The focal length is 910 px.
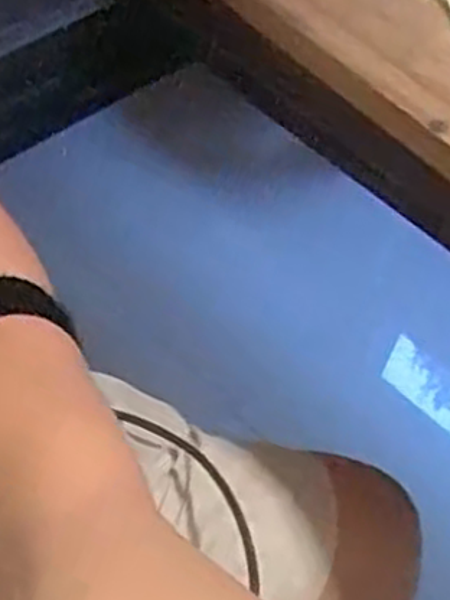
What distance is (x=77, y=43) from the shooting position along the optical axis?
1.368m

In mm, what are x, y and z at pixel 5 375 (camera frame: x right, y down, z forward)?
(-63, 22, 261)

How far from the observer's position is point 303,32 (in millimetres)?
424

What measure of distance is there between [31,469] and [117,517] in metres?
0.030

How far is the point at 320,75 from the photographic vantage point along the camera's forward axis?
0.425m

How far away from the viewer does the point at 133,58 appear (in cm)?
136.1

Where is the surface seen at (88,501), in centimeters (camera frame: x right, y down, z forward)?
(-3.2, 4.7, 21.8)

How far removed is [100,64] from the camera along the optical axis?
1.376m

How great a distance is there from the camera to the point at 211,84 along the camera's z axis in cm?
139.3

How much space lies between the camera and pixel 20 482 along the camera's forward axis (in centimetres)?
22.7

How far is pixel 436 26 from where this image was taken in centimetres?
43.7

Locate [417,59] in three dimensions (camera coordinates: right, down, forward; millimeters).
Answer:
(88, -111, 421)

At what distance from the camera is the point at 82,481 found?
22.4 cm
